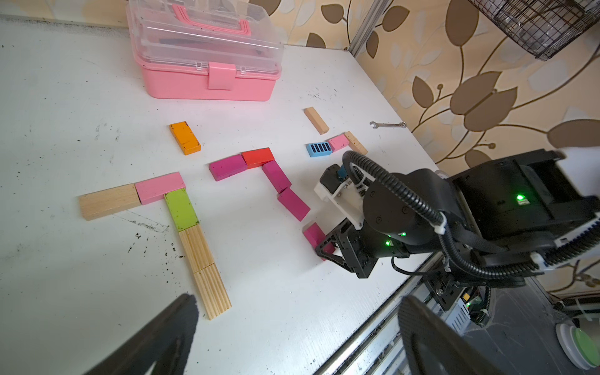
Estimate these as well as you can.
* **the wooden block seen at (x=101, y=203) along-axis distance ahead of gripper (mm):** 173
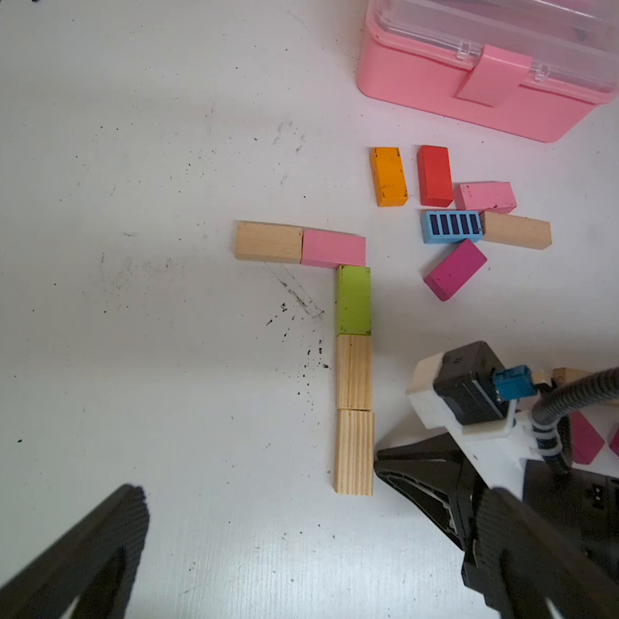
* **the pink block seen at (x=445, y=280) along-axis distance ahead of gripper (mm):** 239
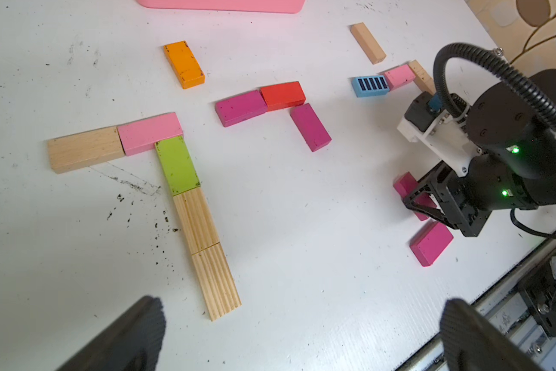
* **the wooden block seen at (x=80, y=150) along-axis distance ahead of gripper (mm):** 189
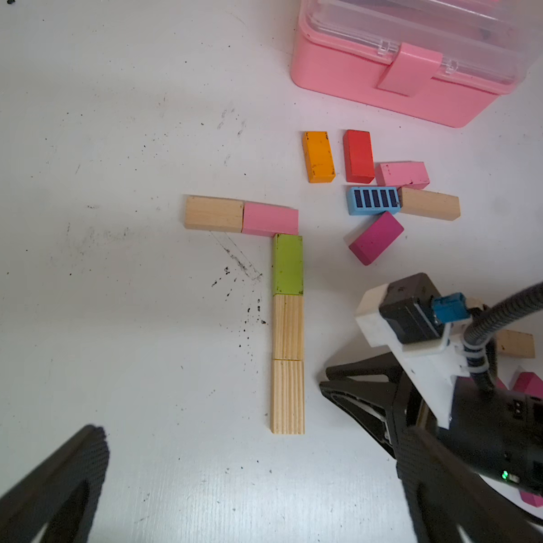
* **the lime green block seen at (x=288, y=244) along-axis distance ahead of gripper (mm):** 229
